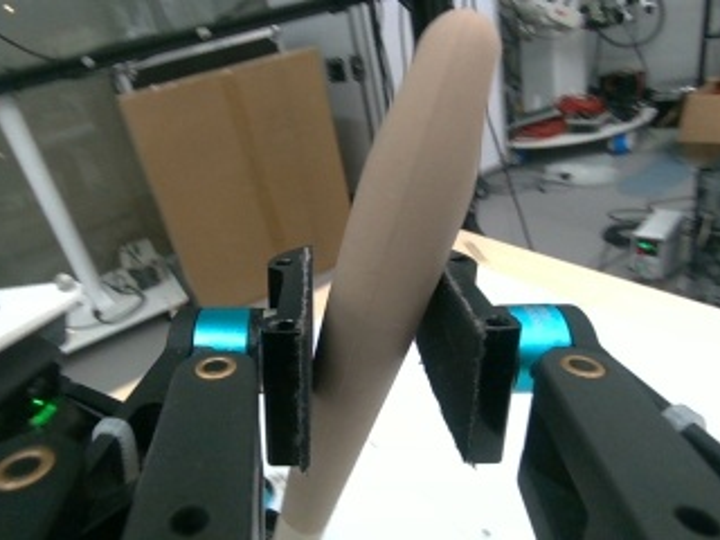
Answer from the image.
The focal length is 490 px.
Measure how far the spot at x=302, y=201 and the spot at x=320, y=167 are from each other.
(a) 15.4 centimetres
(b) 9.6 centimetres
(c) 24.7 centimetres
(a) 15.4 centimetres
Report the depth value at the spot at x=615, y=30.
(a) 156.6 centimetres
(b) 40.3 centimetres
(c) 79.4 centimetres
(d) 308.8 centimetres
(d) 308.8 centimetres
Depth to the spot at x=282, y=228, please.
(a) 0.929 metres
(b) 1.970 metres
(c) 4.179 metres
(b) 1.970 metres
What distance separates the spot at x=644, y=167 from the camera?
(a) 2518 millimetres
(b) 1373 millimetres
(a) 2518 millimetres
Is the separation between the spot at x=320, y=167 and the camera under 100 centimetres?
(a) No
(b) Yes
(a) No
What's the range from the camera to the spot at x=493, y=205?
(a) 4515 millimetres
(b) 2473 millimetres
(b) 2473 millimetres
